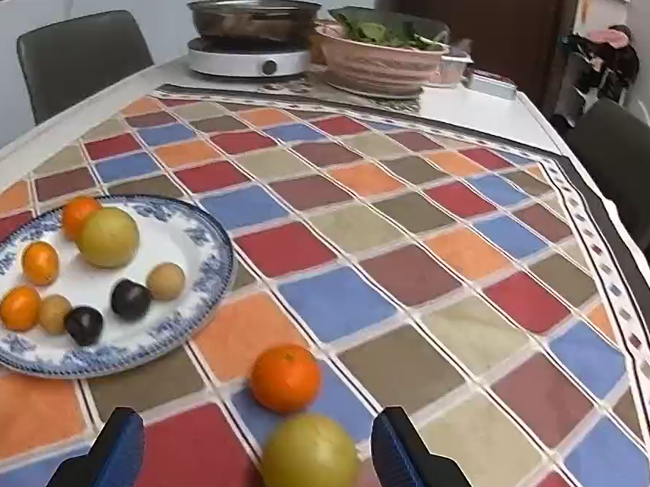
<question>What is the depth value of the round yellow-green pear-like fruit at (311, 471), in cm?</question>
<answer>19.3 centimetres.</answer>
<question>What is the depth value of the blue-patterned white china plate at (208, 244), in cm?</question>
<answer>36.4 centimetres.</answer>
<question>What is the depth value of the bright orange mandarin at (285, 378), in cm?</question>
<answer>24.4 centimetres.</answer>
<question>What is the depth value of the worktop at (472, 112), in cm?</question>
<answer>73.5 centimetres.</answer>
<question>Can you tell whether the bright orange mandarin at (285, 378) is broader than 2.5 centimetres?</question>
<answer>Yes.</answer>
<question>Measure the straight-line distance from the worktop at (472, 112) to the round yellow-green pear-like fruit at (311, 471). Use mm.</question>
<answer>785 millimetres.</answer>
